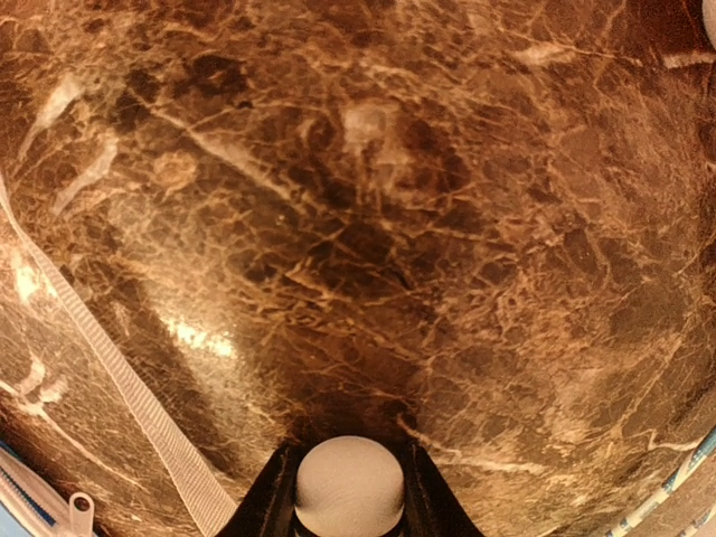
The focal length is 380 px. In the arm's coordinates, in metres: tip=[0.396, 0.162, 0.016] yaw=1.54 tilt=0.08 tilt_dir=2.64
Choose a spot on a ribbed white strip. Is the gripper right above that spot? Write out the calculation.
Ribbed white strip: at (207, 492)
Where the gripper would land: (349, 463)
Gap right in the image: about -0.039 m
Gap up in the image: about -0.006 m
Image right, in the arm's axes = (cos(yaw), sin(yaw)) = (cos(1.54), sin(1.54)) = (0.031, 1.000)
Image up, in the arm's axes = (-sin(yaw), cos(yaw)) = (-1.000, 0.031)
Move = gap right * image right + gap up * image up = -0.039 * (0.031, 1.000) + (-0.006) * (-1.000, 0.031) = (0.005, -0.039) m
Target = tip + move = (0.396, 0.162) + (0.005, -0.039) = (0.401, 0.123) m
Distance to move = sqrt(0.005^2 + (-0.039)^2) = 0.039 m
Lined up (within 0.02 m)? 0.039 >= 0.02, so no
